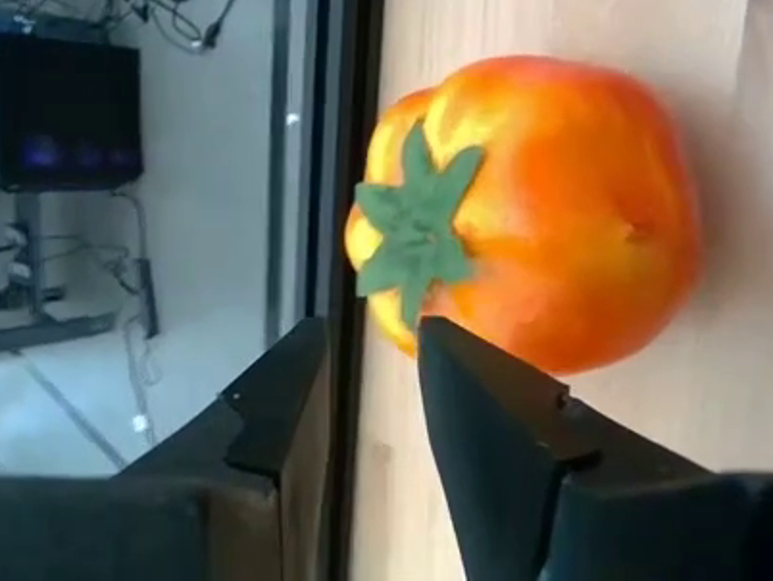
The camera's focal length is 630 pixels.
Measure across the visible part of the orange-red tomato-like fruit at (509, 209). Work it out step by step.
True size ≈ 7.2 cm
Edge pixels: (356, 189), (701, 235)
Apparent size = √((701 − 356)² + (235 − 189)²) = 348 px
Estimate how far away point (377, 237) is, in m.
0.14
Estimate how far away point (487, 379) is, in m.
0.08
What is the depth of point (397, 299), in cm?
13.5
